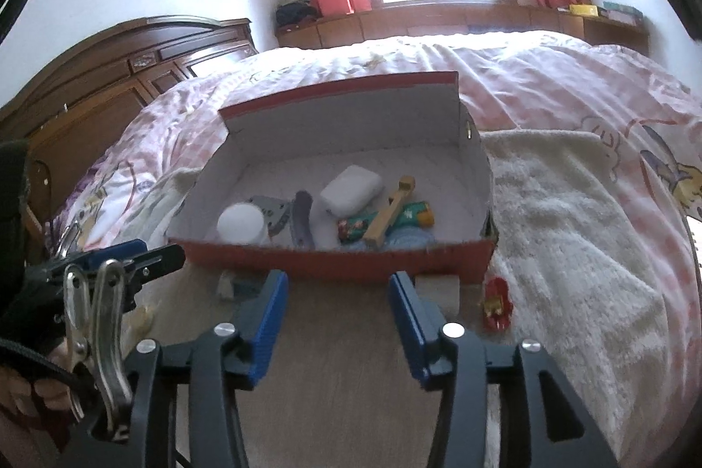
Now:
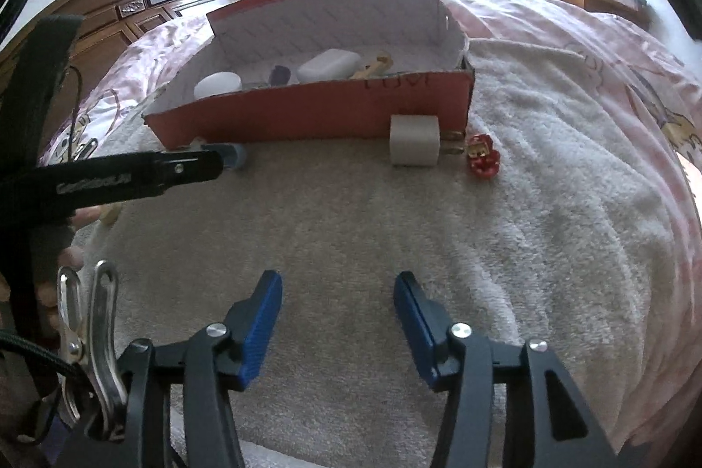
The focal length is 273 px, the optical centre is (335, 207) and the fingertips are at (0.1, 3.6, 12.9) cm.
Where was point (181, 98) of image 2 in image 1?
[202, 217]
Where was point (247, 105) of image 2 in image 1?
[275, 258]
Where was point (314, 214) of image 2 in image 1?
[346, 366]
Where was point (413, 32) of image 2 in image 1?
[434, 135]
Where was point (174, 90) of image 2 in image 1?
[194, 204]
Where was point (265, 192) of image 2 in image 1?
[298, 339]
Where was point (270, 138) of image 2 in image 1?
[299, 279]
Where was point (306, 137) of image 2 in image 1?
[334, 281]
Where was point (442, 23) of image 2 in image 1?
[464, 128]
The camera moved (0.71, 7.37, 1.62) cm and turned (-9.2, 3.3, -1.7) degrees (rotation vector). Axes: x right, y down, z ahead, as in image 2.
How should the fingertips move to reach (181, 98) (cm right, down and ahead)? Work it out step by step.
In image 1: (202, 217)
Lens distortion: too large to triangulate
Depth ≈ 24.8 cm
Right of the camera ≈ -17.0 cm
Down from the camera ≈ -12.0 cm
Offset = (right, down, depth) - fingertips = (-17.0, -12.0, 24.8) - (0.1, 3.6, 12.9) = (-17.1, -15.6, 11.9) cm
Would closing now pinch that exact spot? no
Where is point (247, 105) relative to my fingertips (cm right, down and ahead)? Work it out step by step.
In image 1: (275, 258)
Lens distortion: too large to triangulate
Depth ≈ 17.0 cm
Right of the camera ≈ -6.0 cm
Down from the camera ≈ -7.0 cm
Offset = (right, down, depth) - fingertips = (-6.0, -7.0, 17.0) - (0.1, 3.6, 12.9) = (-6.1, -10.6, 4.1) cm
Would closing now pinch that exact spot? no
